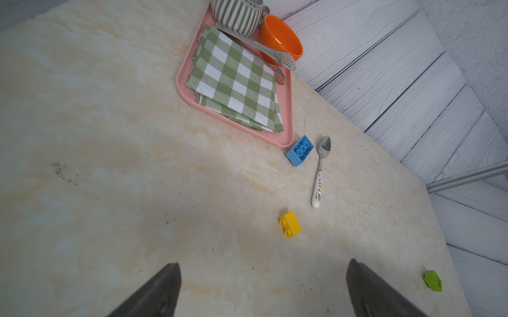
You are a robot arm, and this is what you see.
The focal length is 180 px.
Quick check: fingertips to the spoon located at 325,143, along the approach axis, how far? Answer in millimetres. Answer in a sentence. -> The axial distance from the jaws to the spoon located at 325,143 is 327 millimetres.
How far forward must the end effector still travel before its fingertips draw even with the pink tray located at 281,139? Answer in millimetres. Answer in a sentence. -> Along where the gripper points, the separation between its tips and the pink tray located at 281,139 is 275 millimetres.
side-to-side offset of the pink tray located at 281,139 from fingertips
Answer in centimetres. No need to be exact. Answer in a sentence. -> The left-right offset of the pink tray located at 281,139 with respect to the end effector is 4 centimetres to the right.
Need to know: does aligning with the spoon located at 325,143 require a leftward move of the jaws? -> nope
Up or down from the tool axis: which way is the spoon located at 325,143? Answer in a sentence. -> In the gripper's frame, the vertical direction toward the spoon located at 325,143 is down.
